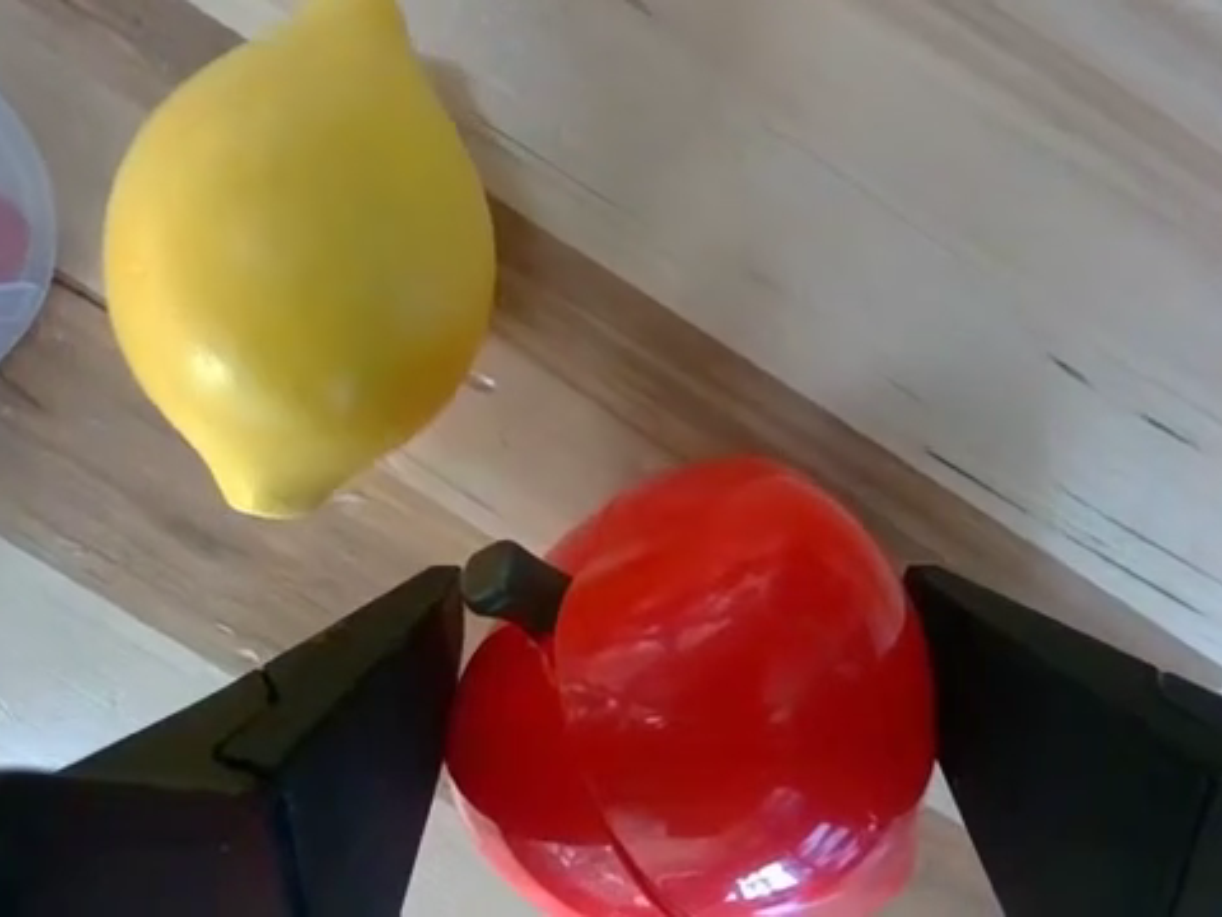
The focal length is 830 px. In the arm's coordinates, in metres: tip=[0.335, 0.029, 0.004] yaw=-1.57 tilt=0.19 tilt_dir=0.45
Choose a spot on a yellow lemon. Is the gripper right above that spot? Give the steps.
Yellow lemon: pixel (301, 255)
Spot straight below the gripper: (701, 609)
Error right in the picture: about -0.040 m
Error up in the picture: about 0.045 m
Picture right, in the arm's axes = (cos(yaw), sin(yaw)) = (cos(-1.57), sin(-1.57)) = (0.001, -1.000)
Picture up, in the arm's axes = (-sin(yaw), cos(yaw)) = (1.000, 0.001)
Move = error right * picture right + error up * picture up = -0.040 * (0.001, -1.000) + 0.045 * (1.000, 0.001) = (0.045, 0.040) m
Goal = tip + move = (0.335, 0.029) + (0.045, 0.040) = (0.380, 0.069) m
Distance to move = sqrt(0.045^2 + 0.040^2) = 0.060 m
Lined up (within 0.02 m)? 0.060 >= 0.02, so no
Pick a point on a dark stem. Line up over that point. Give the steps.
Dark stem: pixel (518, 589)
Spot straight below the gripper: (701, 609)
Error right in the picture: about -0.019 m
Error up in the picture: about 0.011 m
Picture right, in the arm's axes = (cos(yaw), sin(yaw)) = (cos(-1.57), sin(-1.57)) = (0.001, -1.000)
Picture up, in the arm's axes = (-sin(yaw), cos(yaw)) = (1.000, 0.001)
Move = error right * picture right + error up * picture up = -0.019 * (0.001, -1.000) + 0.011 * (1.000, 0.001) = (0.011, 0.019) m
Goal = tip + move = (0.335, 0.029) + (0.011, 0.019) = (0.346, 0.048) m
Distance to move = sqrt(0.011^2 + 0.019^2) = 0.022 m
Lined up already (within 0.02 m)? 0.022 >= 0.02, so no
